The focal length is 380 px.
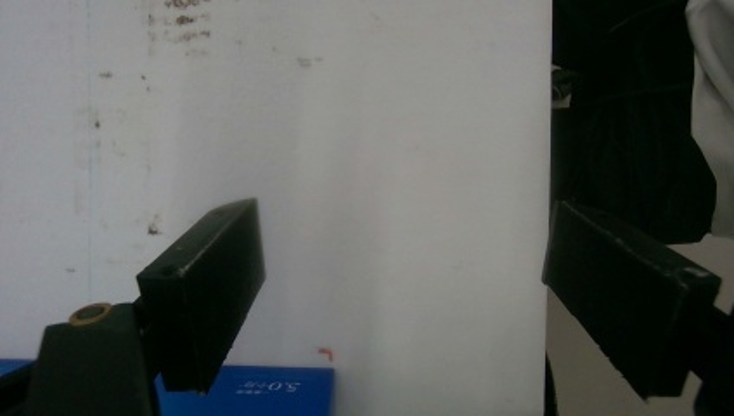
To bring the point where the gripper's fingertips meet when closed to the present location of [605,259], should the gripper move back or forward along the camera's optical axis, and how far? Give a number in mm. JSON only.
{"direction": "back", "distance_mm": 34}

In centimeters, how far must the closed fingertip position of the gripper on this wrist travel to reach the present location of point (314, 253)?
13.6

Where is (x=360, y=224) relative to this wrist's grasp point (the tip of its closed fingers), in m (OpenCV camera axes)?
(-0.014, 0.004, 0.127)

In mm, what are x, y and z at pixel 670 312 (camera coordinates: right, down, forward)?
(53, 18, 64)

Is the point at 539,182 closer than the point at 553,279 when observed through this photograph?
No

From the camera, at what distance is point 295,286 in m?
0.239

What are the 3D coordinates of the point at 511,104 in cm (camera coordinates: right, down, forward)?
(9.5, -6.7, 24.3)

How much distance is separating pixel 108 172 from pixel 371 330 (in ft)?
0.638

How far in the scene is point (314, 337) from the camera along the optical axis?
23.9 centimetres

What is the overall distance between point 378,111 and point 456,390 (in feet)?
0.614

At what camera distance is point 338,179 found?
23.9cm

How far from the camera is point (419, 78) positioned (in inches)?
9.48

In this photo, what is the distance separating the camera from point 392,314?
241 mm

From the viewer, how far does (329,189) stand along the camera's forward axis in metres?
0.239

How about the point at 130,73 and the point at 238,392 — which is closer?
the point at 238,392

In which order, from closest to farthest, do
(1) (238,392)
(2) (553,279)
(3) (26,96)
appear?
1. (2) (553,279)
2. (1) (238,392)
3. (3) (26,96)

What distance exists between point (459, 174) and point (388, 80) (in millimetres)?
75

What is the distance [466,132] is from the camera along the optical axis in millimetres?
242

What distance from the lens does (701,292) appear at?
6.2cm

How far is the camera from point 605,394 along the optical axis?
0.934 metres

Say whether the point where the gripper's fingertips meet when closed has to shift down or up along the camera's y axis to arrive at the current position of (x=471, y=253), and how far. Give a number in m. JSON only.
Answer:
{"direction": "down", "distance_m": 0.023}

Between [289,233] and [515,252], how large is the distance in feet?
0.478

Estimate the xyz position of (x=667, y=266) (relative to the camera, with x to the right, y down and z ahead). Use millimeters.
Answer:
(54, 11, 67)

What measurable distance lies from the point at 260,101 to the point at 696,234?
0.409 meters

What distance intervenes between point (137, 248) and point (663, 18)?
1.591 ft

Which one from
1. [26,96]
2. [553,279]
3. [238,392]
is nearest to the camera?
[553,279]
